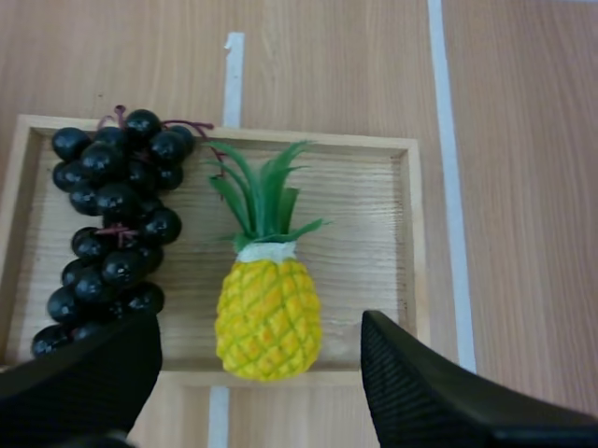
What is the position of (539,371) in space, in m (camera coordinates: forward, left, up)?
(0.248, -0.164, -0.100)

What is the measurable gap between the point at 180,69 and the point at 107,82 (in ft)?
0.17

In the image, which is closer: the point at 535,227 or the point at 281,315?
the point at 281,315

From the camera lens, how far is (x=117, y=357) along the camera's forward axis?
0.09 meters

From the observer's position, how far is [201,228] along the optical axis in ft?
0.78

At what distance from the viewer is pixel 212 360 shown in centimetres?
22.3

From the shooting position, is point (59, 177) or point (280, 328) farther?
point (59, 177)

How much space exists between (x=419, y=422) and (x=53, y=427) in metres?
0.07

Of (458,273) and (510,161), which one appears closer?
(458,273)

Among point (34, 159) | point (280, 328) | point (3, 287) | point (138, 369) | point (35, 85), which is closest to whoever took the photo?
point (138, 369)

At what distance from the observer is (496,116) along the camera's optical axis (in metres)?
0.29

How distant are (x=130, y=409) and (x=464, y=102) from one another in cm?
29.8

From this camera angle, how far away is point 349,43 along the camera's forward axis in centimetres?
28.8

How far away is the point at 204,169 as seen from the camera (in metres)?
0.25

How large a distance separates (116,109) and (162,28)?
0.09 metres

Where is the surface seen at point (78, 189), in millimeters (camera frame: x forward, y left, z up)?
(187, 117, 20)

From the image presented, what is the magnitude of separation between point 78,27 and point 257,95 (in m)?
0.14

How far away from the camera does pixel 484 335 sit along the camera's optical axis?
0.25 meters

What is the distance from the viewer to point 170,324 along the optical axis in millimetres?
225

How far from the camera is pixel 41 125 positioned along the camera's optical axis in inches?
8.95

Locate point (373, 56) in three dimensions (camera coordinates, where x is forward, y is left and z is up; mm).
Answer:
(288, -56, 137)

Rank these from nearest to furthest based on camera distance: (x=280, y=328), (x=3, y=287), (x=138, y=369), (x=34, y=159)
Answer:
(x=138, y=369) → (x=280, y=328) → (x=3, y=287) → (x=34, y=159)

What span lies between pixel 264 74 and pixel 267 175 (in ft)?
0.41
